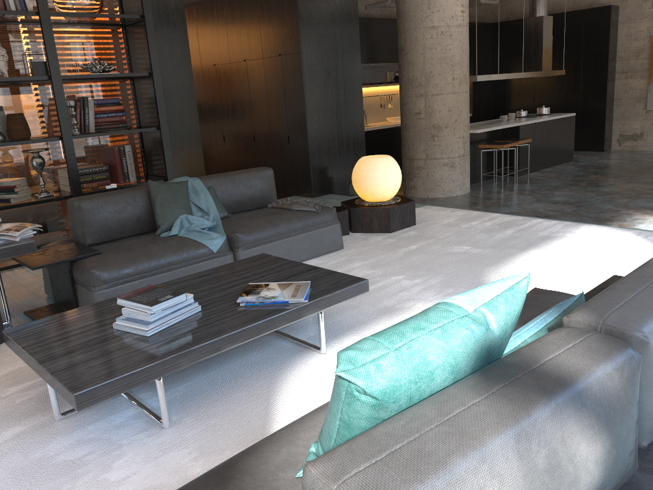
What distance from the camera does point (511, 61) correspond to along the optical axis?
1369cm

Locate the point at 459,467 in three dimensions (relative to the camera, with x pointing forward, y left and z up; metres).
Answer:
(0.93, -0.21, -0.36)

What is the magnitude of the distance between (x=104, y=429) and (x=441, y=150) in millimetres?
7299

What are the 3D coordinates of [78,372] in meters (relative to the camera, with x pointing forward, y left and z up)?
(2.15, 0.93, -0.48)

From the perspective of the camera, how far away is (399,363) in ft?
3.65

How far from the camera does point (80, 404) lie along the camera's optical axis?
201cm

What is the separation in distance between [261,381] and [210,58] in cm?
646

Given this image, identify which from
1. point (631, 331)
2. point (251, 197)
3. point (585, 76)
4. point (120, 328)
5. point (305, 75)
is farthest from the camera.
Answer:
point (585, 76)

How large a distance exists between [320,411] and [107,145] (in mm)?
4990

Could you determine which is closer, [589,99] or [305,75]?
[305,75]

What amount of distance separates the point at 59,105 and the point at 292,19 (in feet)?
9.64

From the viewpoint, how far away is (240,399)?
2.47m

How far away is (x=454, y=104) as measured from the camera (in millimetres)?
8627

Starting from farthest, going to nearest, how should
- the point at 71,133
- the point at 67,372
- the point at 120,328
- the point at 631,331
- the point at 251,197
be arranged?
1. the point at 71,133
2. the point at 251,197
3. the point at 120,328
4. the point at 67,372
5. the point at 631,331

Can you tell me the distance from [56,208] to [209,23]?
3647 millimetres

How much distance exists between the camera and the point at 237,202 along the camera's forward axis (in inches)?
182

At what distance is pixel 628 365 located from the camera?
1.24m

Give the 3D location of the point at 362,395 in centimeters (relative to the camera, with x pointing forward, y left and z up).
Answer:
(110, -7, -29)

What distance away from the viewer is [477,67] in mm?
13649

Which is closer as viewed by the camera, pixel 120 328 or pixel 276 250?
pixel 120 328

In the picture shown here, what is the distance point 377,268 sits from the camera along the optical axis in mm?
4153

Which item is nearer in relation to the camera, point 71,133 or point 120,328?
point 120,328

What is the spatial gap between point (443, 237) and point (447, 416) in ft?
12.8
